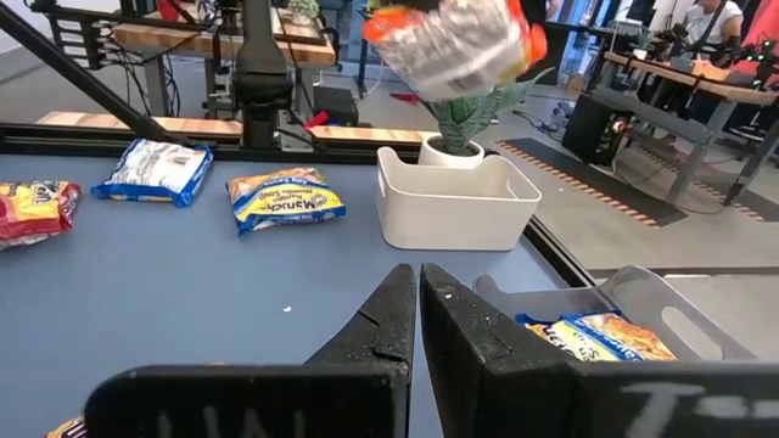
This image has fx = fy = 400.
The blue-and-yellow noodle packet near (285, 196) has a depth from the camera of 49.0 cm.
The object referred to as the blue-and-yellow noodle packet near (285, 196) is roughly 12.1 cm long.
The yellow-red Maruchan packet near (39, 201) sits 38.5 cm from the camera.
